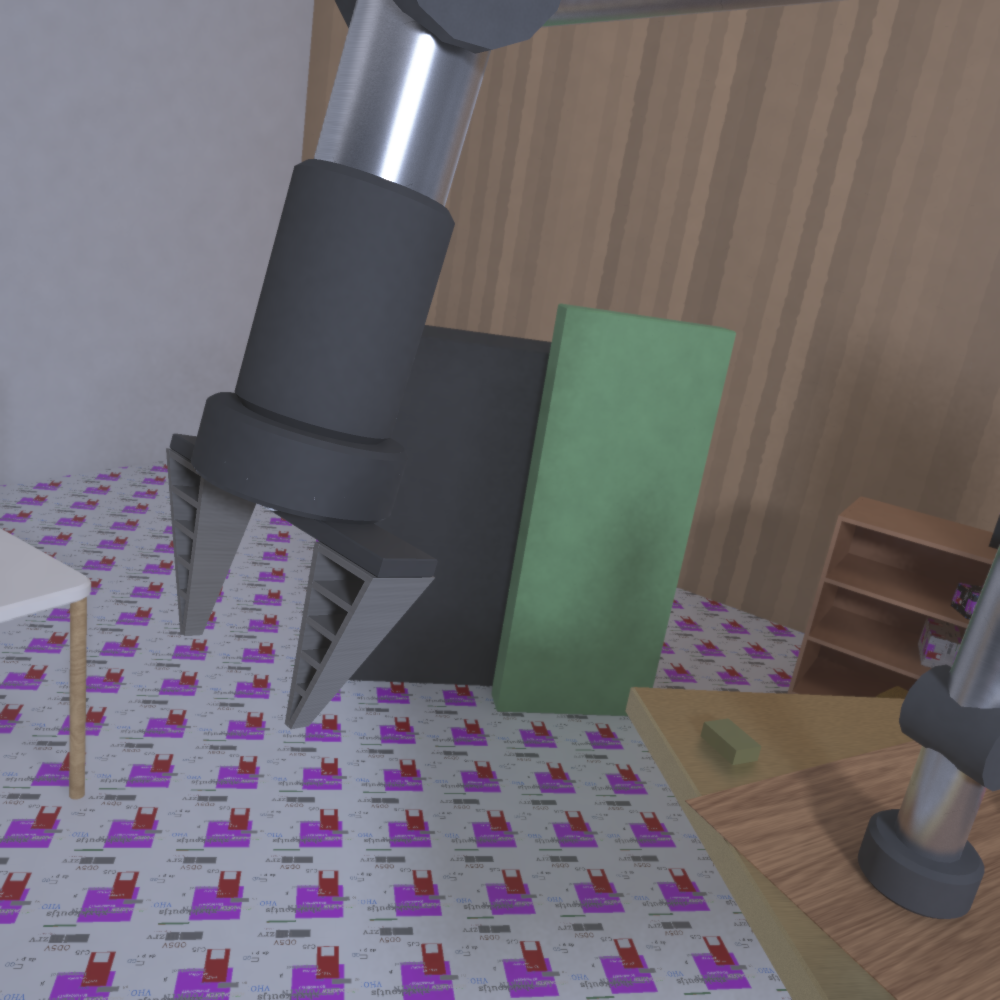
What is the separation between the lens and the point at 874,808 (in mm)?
662

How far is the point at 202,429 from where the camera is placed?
0.870 ft

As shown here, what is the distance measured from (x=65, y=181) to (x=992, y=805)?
3.379m

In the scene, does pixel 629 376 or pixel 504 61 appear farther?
pixel 504 61

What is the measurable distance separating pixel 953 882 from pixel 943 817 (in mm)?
40

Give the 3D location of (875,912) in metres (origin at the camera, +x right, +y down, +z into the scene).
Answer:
(0.243, 0.267, 0.551)

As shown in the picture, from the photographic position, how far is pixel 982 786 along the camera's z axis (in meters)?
0.540

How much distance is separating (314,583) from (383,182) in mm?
120

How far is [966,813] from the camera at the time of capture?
1.783 feet

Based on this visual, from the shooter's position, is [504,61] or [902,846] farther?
[504,61]

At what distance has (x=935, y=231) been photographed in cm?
260.0

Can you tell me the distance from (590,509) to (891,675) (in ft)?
2.717

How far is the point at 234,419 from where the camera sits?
25.3cm

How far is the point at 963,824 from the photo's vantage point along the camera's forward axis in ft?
1.792

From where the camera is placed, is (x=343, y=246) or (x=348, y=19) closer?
(x=343, y=246)

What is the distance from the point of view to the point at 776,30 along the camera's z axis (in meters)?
2.746

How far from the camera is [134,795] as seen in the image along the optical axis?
1708 mm

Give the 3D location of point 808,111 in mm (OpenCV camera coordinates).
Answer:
(990, -1247, 2735)

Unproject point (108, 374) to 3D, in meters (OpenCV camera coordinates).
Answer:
(-1.573, -0.504, 3.424)

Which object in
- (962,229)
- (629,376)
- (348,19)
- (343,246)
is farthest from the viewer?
(962,229)

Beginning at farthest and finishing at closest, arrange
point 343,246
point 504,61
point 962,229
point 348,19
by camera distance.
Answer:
point 504,61, point 962,229, point 348,19, point 343,246

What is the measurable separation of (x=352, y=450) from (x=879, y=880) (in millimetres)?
504

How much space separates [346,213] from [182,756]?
1.841 metres
